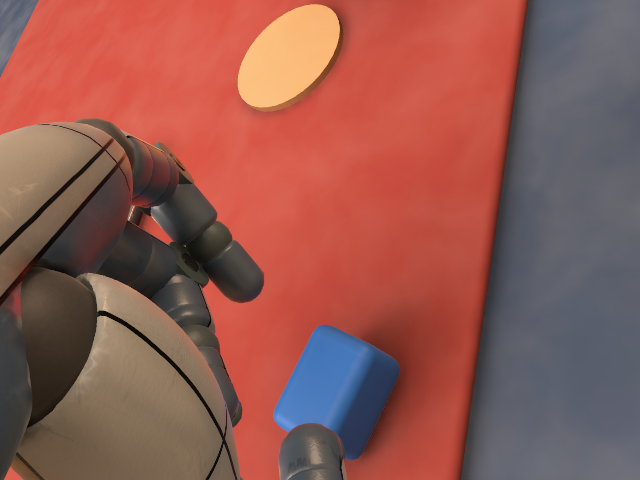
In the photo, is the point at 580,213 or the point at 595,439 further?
the point at 580,213

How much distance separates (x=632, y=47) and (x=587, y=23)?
0.080ft

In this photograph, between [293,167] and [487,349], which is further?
[293,167]

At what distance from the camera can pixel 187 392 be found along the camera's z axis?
8.7 cm

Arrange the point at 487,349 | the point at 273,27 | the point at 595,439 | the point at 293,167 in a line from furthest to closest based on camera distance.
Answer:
the point at 273,27
the point at 293,167
the point at 487,349
the point at 595,439

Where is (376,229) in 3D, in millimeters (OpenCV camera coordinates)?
(24, -4, 252)

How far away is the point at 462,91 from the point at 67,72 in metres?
0.37

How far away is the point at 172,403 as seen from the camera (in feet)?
0.28

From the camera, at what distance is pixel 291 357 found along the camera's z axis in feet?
0.81

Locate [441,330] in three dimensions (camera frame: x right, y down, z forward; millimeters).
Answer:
(45, 33, 217)

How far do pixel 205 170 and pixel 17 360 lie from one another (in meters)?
0.27

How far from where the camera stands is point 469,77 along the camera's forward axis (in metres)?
0.26

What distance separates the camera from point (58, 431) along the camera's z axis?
0.08 metres

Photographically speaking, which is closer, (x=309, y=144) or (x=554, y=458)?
(x=554, y=458)

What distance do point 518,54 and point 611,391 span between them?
5.69 inches

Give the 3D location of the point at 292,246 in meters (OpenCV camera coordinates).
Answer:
(-0.013, 0.003, 0.275)

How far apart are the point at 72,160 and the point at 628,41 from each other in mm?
221

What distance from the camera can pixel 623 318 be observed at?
0.632 feet

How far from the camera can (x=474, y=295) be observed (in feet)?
0.71

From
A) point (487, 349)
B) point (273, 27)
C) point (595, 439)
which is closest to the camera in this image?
point (595, 439)

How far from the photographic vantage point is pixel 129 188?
0.371 feet

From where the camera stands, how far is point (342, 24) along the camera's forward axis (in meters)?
0.32

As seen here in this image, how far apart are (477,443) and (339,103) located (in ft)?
0.57
